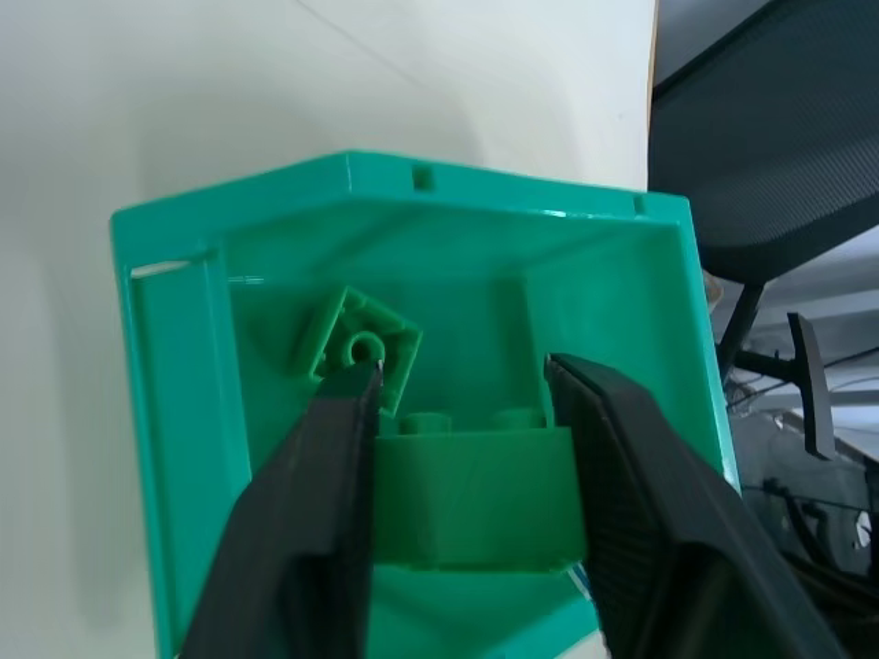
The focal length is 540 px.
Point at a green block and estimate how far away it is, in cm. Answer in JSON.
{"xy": [474, 497], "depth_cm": 7.8}
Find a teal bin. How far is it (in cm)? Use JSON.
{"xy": [177, 455], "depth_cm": 11.1}
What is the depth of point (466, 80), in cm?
25.8
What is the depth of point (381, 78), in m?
0.22
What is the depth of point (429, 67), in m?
0.24
